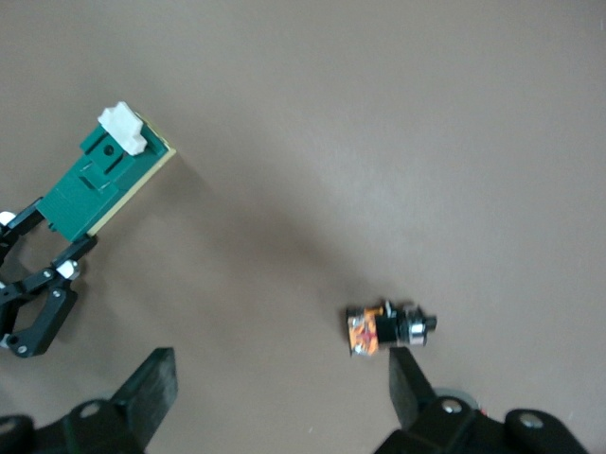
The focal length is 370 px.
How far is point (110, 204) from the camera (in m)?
0.319
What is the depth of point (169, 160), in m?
0.334
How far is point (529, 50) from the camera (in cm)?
31.1
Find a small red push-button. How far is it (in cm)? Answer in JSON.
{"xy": [387, 327], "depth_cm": 31.0}
